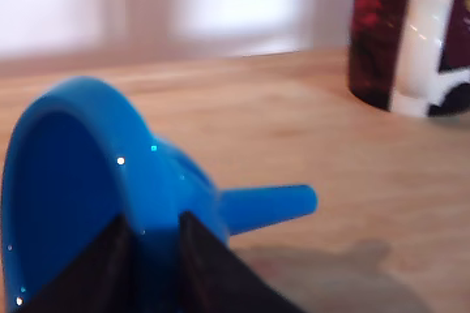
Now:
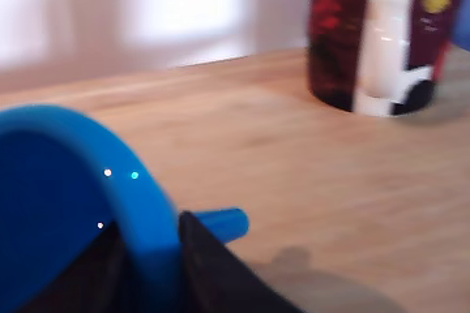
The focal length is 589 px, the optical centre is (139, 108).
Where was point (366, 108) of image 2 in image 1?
[402, 108]
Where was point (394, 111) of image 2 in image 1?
[430, 112]
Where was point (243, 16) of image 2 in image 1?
[300, 12]
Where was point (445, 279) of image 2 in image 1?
[446, 278]
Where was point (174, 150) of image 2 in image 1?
[199, 136]
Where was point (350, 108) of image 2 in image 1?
[387, 107]
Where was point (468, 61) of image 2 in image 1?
out of view
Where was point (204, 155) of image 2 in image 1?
[227, 143]
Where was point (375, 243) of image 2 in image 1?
[381, 237]
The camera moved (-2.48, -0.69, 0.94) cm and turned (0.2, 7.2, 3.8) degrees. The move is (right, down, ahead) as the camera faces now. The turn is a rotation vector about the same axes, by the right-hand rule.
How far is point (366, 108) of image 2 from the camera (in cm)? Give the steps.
Match in image 1: (402, 108)
Lens distortion: small
Corrected for the turn = (402, 108) rotated by (-0.2, -7.2, -3.8) degrees = (317, 96)
Shift in x = 317 - 366 = -49 px
Pixels from centre = 317 - 139 = 178 px
Depth = (focal length · move right - pixels from centre · move ahead) / shift = (589 · (-2.48) - 178 · 0.94) / (-49) = (-1460.72 - 167.32) / (-49) = -1628.04 / (-49) = 33.2 cm
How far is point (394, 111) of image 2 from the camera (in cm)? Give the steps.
Match in image 1: (430, 112)
Lens distortion: small
Corrected for the turn = (430, 112) rotated by (-0.2, -7.2, -3.8) degrees = (343, 98)
Shift in x = 343 - 394 = -51 px
Pixels from centre = 343 - 139 = 204 px
Depth = (focal length · move right - pixels from centre · move ahead) / shift = (589 · (-2.48) - 204 · 0.94) / (-51) = (-1460.72 - 191.76) / (-51) = -1652.48 / (-51) = 32.4 cm
